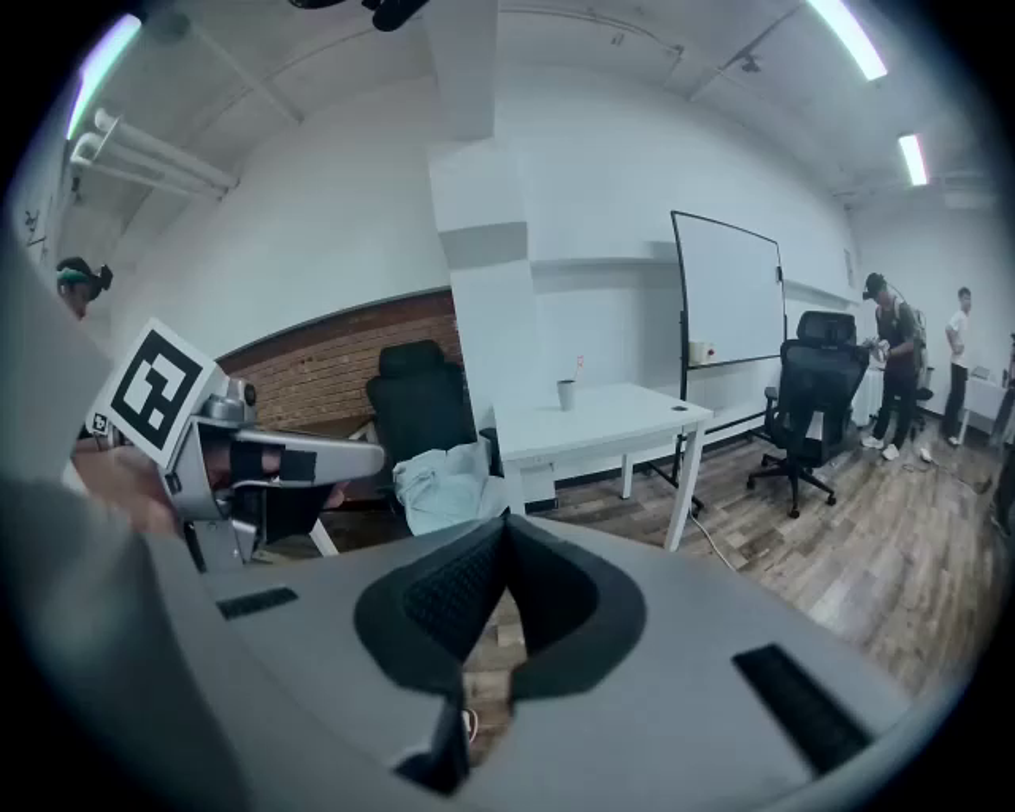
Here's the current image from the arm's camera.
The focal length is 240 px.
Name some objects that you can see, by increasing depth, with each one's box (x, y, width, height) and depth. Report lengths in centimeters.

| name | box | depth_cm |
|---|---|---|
| white cup | [557, 379, 19, 32] | 94.1 |
| light blue cloth | [393, 438, 115, 96] | 98.0 |
| white cup | [688, 341, 18, 25] | 107.5 |
| black office chair | [366, 339, 134, 134] | 119.5 |

